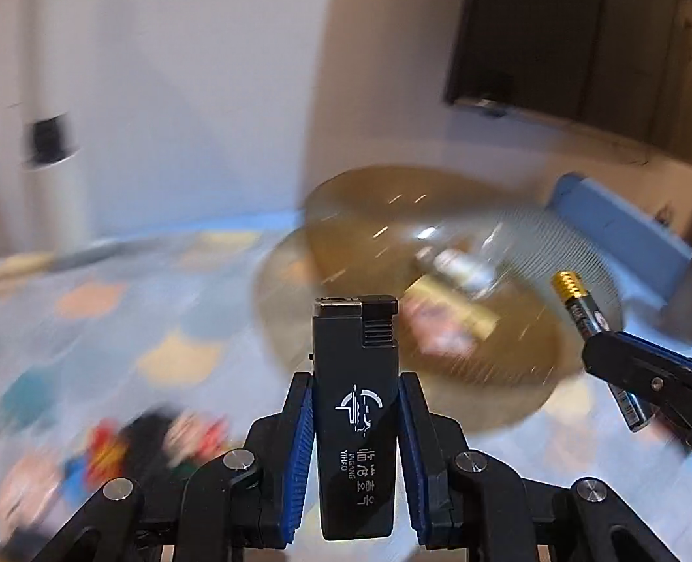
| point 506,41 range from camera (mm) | 311 |
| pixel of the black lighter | 356,420 |
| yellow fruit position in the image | No yellow fruit visible |
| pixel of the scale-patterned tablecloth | 110,316 |
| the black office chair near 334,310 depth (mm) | Not in view |
